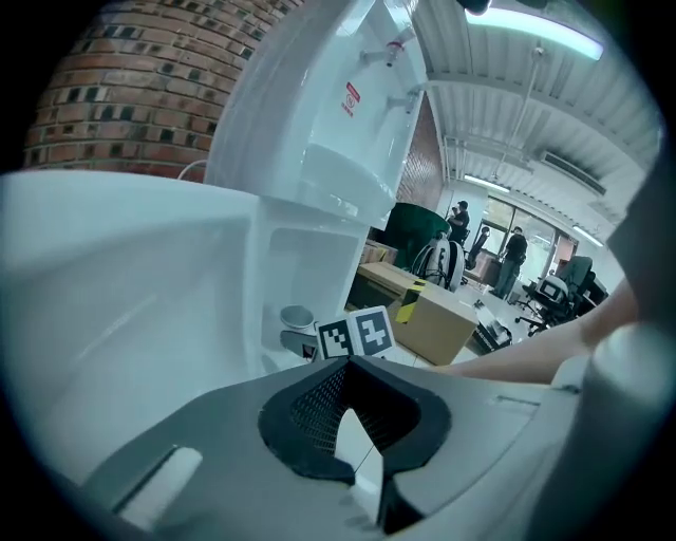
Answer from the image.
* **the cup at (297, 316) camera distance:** 331 mm
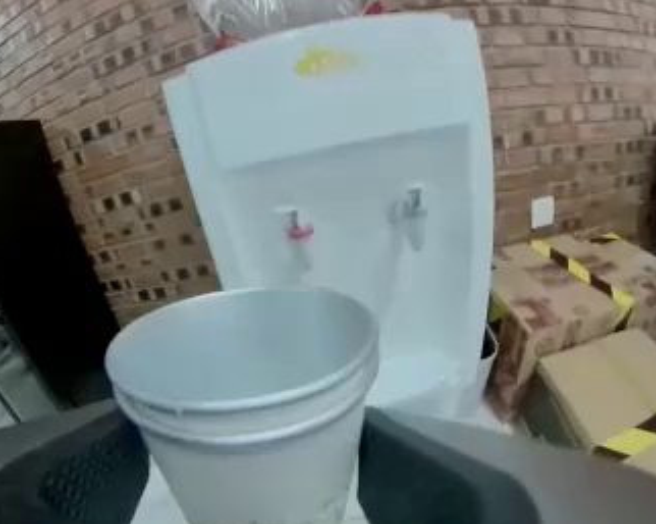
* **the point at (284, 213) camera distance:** 274 mm
